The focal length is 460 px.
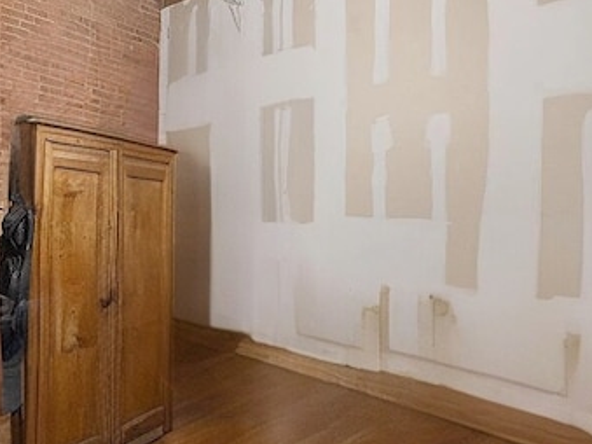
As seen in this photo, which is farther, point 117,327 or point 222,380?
point 222,380

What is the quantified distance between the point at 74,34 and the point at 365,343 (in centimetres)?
266

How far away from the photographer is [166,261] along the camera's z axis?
2509 millimetres

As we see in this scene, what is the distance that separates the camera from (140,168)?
91.4 inches

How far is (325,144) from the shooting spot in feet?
10.3

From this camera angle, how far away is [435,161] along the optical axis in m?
2.71

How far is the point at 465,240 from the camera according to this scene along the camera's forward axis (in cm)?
263

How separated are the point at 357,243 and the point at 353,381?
90 cm

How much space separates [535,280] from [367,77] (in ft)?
4.95

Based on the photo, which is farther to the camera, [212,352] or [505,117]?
[212,352]

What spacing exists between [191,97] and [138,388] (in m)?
2.33

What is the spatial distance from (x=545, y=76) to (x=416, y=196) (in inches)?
34.1

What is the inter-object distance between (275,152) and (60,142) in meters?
1.69

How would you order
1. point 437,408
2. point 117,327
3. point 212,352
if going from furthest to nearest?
point 212,352
point 437,408
point 117,327

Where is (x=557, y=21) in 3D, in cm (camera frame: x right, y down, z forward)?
(125, -97, 236)

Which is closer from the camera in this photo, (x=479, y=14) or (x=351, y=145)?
(x=479, y=14)

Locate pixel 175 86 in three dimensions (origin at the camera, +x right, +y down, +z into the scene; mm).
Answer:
(-1028, -1133, 3723)

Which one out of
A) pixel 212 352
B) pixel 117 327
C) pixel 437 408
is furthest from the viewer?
pixel 212 352

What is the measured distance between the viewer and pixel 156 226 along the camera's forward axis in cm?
245

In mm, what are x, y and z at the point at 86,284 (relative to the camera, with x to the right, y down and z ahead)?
(-996, 292, 2057)

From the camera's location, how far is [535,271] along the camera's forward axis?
2457 mm

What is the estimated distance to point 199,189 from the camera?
145 inches

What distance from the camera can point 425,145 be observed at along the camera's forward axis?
8.99ft
